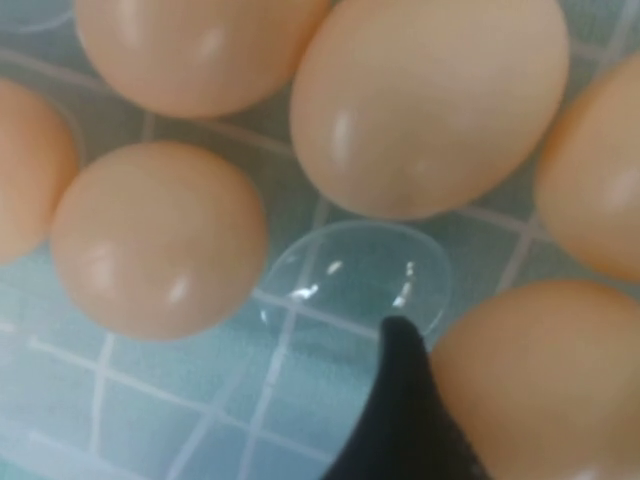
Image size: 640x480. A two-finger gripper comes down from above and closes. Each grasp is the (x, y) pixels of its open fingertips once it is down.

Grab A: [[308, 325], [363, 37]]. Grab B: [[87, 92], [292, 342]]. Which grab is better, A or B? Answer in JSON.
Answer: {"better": "B", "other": "slips"}

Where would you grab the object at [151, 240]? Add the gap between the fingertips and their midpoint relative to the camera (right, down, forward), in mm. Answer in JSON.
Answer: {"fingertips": [[111, 103], [272, 331]], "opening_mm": 67, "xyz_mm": [-28, -6, 147]}

